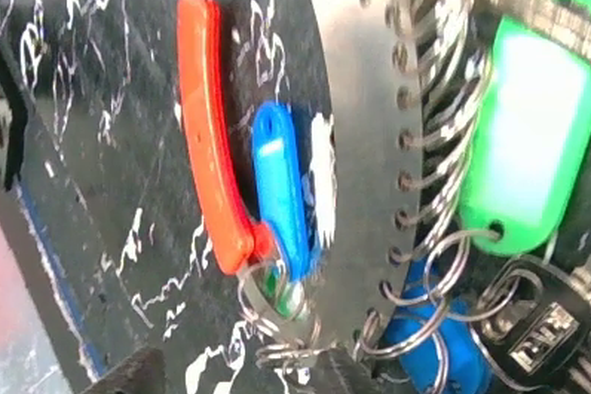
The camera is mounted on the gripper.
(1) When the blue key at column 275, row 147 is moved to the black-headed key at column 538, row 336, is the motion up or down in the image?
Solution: down
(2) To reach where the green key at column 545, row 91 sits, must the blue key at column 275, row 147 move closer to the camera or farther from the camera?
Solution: closer
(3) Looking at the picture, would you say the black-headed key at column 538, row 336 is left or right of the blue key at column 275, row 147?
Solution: right
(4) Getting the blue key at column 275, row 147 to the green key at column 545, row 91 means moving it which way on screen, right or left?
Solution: right
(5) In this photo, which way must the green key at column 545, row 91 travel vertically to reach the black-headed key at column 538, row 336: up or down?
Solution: down
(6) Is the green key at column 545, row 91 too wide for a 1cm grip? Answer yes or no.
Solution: Yes.
